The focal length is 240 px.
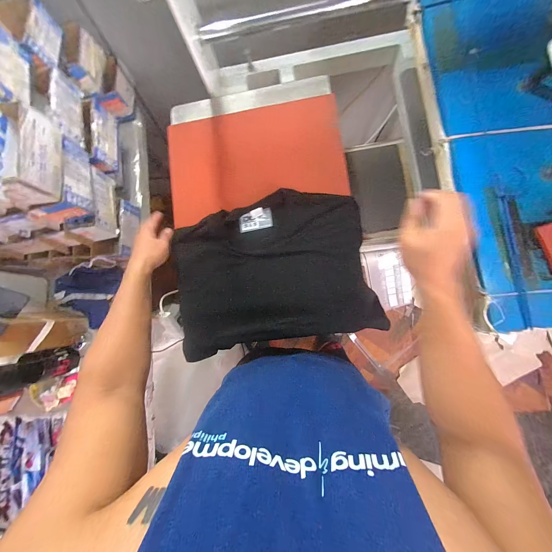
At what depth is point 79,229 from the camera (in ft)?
1.874

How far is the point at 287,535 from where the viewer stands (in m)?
0.175

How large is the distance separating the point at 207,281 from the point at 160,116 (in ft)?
2.286

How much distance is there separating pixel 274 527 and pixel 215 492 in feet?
0.164

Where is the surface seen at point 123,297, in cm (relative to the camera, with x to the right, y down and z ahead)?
(-26.3, 3.8, 41.6)

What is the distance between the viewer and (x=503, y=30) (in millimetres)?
372

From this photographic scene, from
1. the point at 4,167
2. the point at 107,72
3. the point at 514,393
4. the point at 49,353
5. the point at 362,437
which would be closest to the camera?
the point at 362,437

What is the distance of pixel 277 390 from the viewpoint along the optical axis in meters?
0.354

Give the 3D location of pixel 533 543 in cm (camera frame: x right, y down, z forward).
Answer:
(20.5, 21.3, 19.2)

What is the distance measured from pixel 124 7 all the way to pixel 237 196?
619mm

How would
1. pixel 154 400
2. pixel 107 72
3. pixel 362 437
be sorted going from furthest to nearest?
pixel 154 400, pixel 107 72, pixel 362 437

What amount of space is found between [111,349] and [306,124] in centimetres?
61.8

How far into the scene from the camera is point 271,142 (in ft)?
1.961

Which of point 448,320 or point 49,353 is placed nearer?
point 448,320

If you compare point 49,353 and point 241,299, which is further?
point 49,353

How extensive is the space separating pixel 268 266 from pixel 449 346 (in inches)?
13.87

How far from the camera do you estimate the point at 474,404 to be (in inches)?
11.47

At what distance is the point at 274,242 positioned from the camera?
1.754 ft

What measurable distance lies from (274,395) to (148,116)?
974 mm

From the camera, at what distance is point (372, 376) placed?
1.287m

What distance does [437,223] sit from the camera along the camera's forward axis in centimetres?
31.1

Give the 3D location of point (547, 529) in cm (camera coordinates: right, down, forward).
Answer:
(23.5, 21.9, 20.9)

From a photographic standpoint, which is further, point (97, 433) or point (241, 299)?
point (241, 299)
